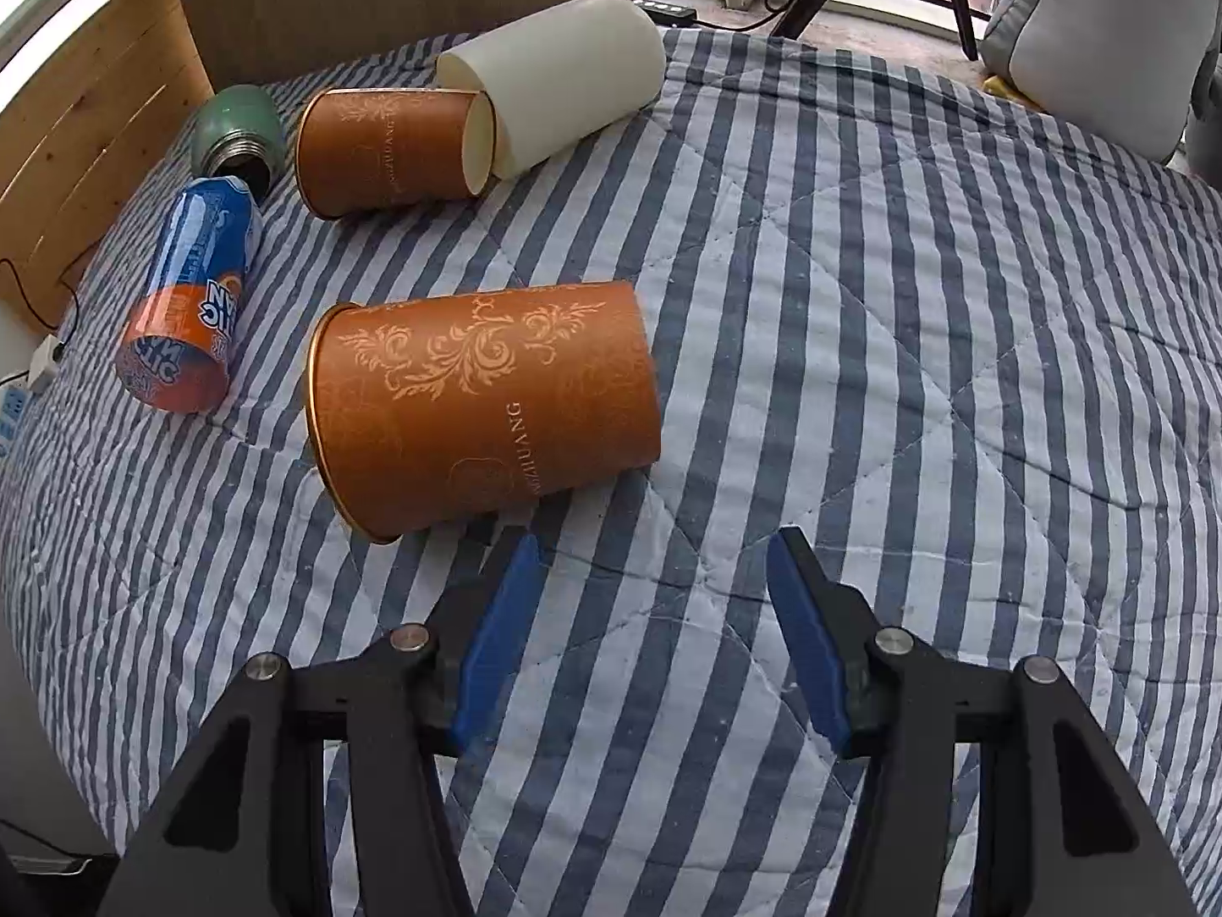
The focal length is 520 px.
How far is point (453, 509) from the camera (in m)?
0.13
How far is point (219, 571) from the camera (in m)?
0.16
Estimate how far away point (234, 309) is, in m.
0.20
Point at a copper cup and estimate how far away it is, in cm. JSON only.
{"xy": [470, 402], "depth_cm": 11.5}
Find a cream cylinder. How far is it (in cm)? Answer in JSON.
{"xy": [564, 70], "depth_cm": 19.4}
